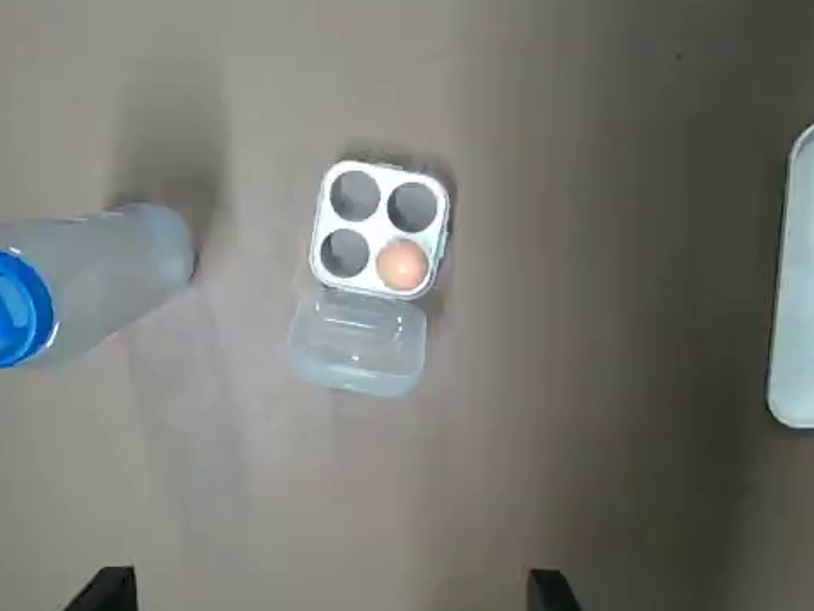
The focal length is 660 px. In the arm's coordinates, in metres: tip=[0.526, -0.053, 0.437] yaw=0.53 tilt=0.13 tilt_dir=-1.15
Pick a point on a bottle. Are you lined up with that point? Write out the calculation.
Bottle: pixel (36, 290)
Going straight down, the gripper lands at: (377, 298)
Offset right in the image ≈ -0.177 m
Offset up in the image ≈ 0.038 m
Image right, in the arm's axes = (cos(yaw), sin(yaw)) = (cos(0.53), sin(0.53)) = (0.863, 0.506)
Image up, in the arm's axes = (-sin(yaw), cos(yaw)) = (-0.506, 0.863)
Move = offset right × image right + offset up × image up = -0.177 × (0.863, 0.506) + 0.038 × (-0.506, 0.863) = (-0.172, -0.057) m
New position = tip + move = (0.526, -0.053) + (-0.172, -0.057) = (0.354, -0.110) m
Length of the move = √((-0.172)² + (-0.057)²) = 0.181 m
Lined up (within 0.02 m)? 0.181 ≥ 0.02, so no
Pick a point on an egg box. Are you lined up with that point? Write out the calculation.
Egg box: pixel (371, 205)
Going straight down, the gripper lands at: (377, 298)
Offset right in the image ≈ -0.004 m
Offset up in the image ≈ 0.076 m
Image right, in the arm's axes = (cos(yaw), sin(yaw)) = (cos(0.53), sin(0.53)) = (0.863, 0.506)
Image up, in the arm's axes = (-sin(yaw), cos(yaw)) = (-0.506, 0.863)
Move = offset right × image right + offset up × image up = -0.004 × (0.863, 0.506) + 0.076 × (-0.506, 0.863) = (-0.042, 0.064) m
New position = tip + move = (0.526, -0.053) + (-0.042, 0.064) = (0.484, 0.011) m
Length of the move = √((-0.042)² + 0.064²) = 0.077 m
Lined up (within 0.02 m)? 0.077 ≥ 0.02, so no
